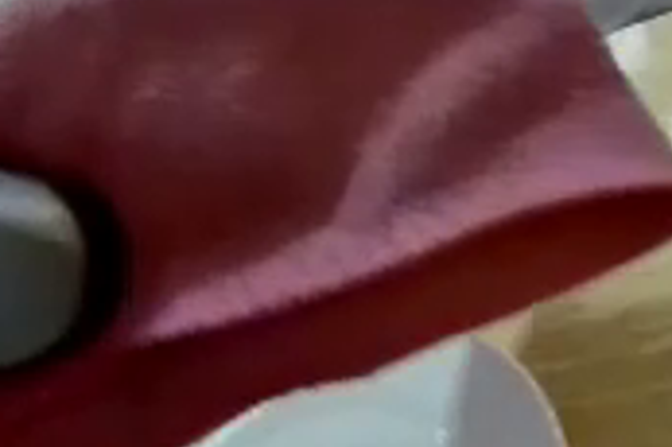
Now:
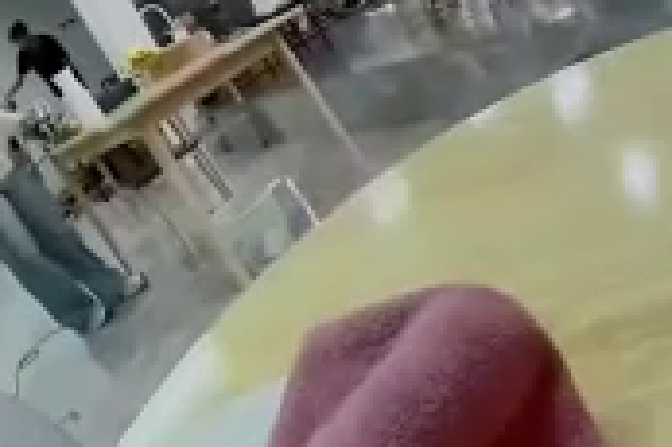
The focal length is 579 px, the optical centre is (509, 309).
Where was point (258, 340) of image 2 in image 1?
hidden
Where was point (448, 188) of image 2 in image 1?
hidden
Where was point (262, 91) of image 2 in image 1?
hidden
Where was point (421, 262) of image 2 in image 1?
hidden
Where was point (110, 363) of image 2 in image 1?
hidden
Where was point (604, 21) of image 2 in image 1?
out of view
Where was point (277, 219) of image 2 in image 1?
hidden
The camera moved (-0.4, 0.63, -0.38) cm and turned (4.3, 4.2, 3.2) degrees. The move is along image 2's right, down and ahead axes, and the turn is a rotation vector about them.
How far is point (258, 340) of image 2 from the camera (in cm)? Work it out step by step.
In image 1: hidden, so can't triangulate
Depth ≈ 23.3 cm
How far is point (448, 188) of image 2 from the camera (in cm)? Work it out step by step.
In image 1: hidden, so can't triangulate
Depth ≈ 27.0 cm
